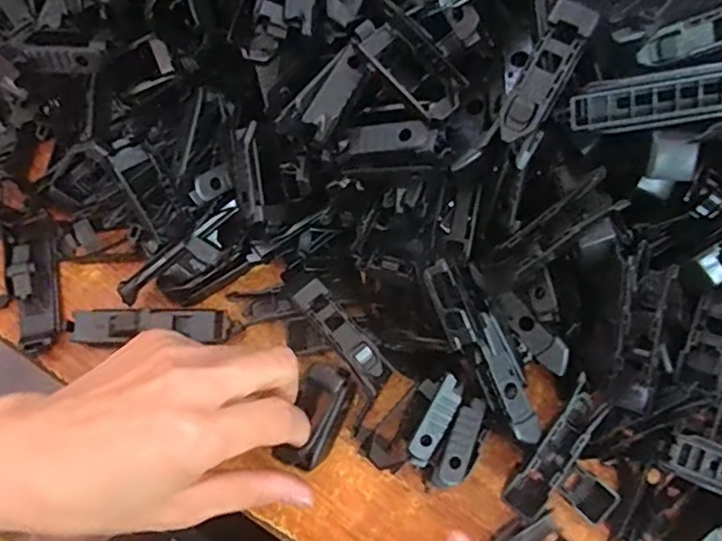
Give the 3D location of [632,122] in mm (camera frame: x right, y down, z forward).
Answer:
(103, -56, 221)

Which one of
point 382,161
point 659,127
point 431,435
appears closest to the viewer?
point 659,127

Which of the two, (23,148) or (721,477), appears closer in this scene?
(721,477)

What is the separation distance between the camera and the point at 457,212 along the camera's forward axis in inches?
11.18

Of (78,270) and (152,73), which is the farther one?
(78,270)

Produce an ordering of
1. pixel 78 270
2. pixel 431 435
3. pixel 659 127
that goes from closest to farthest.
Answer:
1. pixel 659 127
2. pixel 431 435
3. pixel 78 270

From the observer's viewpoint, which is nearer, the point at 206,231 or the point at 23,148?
the point at 206,231

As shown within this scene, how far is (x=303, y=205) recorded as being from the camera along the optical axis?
0.946ft

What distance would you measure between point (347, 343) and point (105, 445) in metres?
0.11

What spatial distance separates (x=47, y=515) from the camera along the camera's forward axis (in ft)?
0.74

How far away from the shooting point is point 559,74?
21.5cm

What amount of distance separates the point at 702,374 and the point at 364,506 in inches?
6.59

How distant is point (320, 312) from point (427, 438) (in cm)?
7.7

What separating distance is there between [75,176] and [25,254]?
4.6 centimetres

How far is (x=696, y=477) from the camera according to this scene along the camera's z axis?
0.835 ft

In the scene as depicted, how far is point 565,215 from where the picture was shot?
25.8cm

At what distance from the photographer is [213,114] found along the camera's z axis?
294mm

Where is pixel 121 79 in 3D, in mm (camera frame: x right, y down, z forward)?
(-112, -90, 289)

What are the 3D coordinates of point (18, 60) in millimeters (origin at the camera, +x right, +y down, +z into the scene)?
(-158, -97, 287)

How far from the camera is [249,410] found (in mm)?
244

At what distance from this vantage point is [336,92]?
0.807 ft

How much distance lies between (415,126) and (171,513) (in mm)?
180

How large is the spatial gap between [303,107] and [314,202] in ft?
0.19
